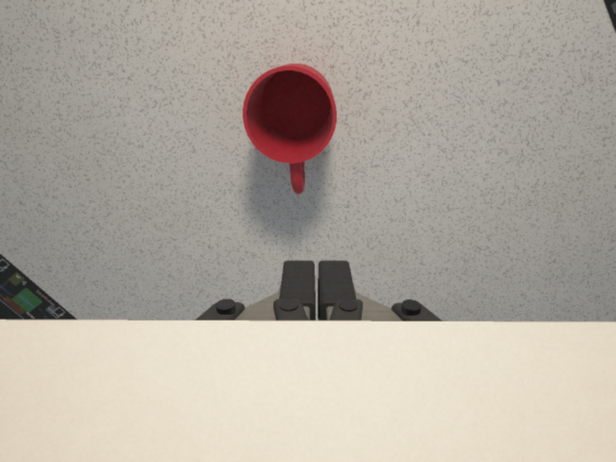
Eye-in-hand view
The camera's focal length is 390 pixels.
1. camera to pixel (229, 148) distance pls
38.6 cm
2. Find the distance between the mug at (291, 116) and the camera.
36.8 cm
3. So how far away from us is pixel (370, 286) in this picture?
44.8 cm
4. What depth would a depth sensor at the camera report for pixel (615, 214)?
40.2 cm
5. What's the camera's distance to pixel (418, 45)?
34.3 cm
